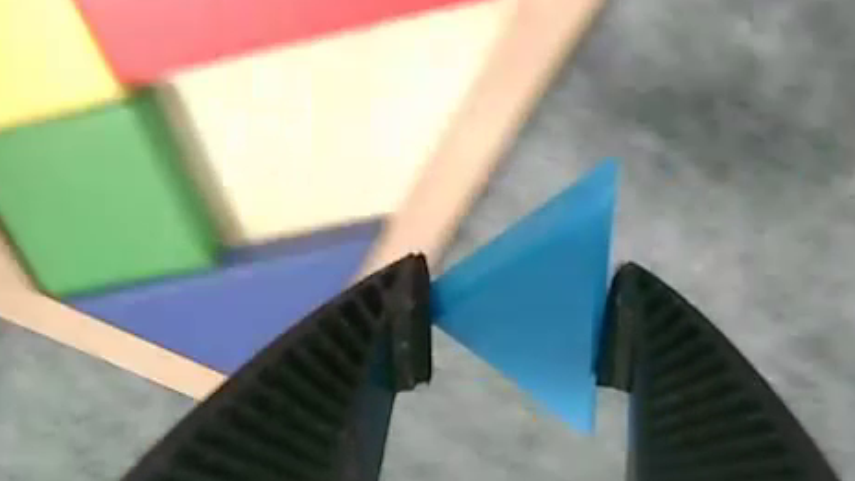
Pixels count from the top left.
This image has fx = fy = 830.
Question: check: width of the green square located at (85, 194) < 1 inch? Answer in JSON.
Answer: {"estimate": false}

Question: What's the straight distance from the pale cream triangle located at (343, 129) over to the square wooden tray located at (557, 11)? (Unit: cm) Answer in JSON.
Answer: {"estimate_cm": 4.6}

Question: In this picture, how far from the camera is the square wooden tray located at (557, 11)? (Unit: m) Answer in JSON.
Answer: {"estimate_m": 0.135}

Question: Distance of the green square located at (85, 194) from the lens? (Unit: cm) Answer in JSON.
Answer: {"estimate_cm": 15.3}

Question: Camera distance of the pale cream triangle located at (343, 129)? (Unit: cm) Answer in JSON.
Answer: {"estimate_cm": 15.3}

